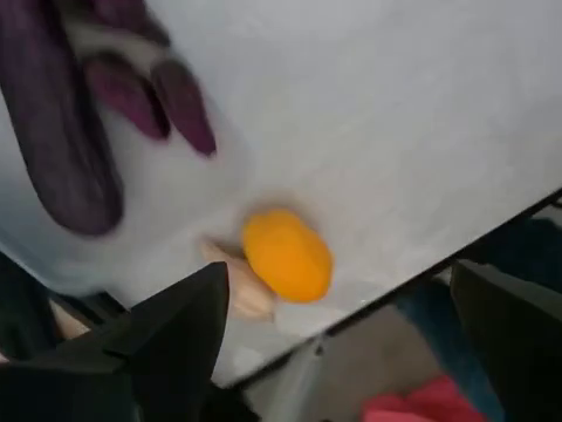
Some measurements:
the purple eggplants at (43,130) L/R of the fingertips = left
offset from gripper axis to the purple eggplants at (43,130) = 143 millimetres to the left; 30 millimetres up
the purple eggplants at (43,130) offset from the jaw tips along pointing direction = 98 millimetres
